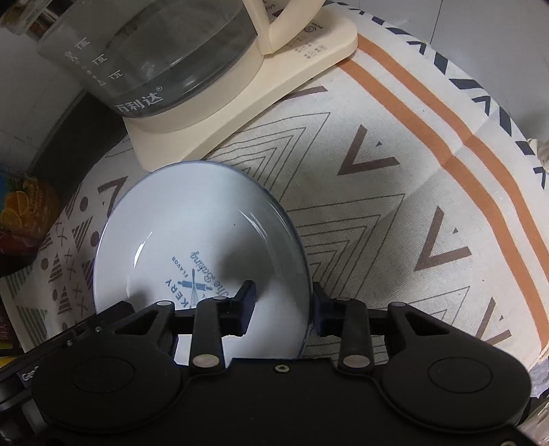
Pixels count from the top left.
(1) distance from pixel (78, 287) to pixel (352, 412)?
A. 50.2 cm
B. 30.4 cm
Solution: B
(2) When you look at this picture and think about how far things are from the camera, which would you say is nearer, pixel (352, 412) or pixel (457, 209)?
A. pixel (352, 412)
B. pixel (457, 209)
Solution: A
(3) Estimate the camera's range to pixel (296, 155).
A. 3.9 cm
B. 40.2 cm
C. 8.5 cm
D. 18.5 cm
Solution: D
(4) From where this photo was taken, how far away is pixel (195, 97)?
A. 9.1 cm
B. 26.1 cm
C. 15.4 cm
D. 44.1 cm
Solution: C
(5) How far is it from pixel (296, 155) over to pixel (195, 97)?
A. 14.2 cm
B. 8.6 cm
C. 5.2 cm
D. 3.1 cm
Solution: B
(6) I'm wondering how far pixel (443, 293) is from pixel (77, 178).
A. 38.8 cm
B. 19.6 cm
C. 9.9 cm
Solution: A
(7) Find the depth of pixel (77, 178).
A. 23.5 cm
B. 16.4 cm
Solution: A
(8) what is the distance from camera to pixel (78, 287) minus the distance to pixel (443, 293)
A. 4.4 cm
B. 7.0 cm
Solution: B
